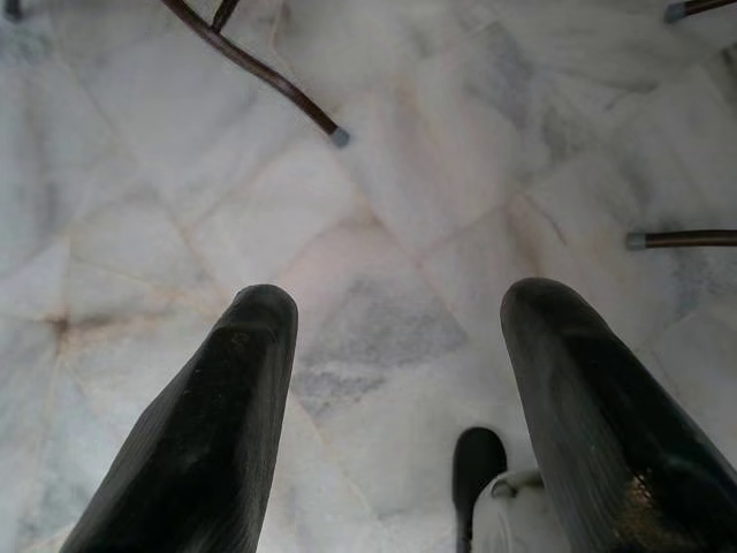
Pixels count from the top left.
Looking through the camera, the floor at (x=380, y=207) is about 69.5 cm away.
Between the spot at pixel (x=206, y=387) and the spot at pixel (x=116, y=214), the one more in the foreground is the spot at pixel (x=206, y=387).
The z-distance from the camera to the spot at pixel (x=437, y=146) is 71.7 cm.
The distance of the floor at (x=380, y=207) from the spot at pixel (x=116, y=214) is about 40.9 cm.
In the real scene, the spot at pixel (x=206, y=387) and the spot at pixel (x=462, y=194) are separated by 66.8 cm, point to point.
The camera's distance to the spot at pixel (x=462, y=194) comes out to 69.7 cm.
